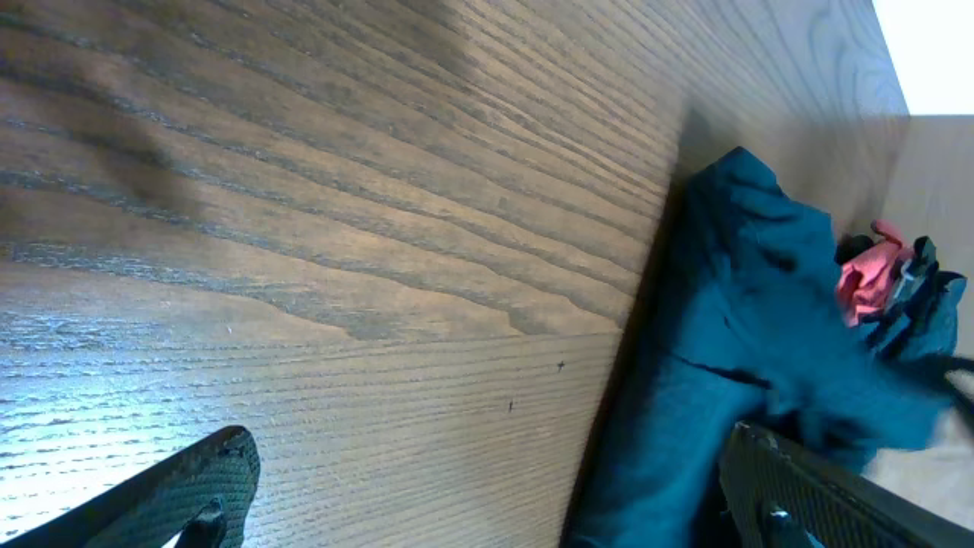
Approach-axis distance from fingertips to the navy cloth @ (752, 352), please. (Unit: inches) -> 6.4 inches.
Side of the navy cloth @ (752, 352) with respect to the end effector: left or right? -> Right.
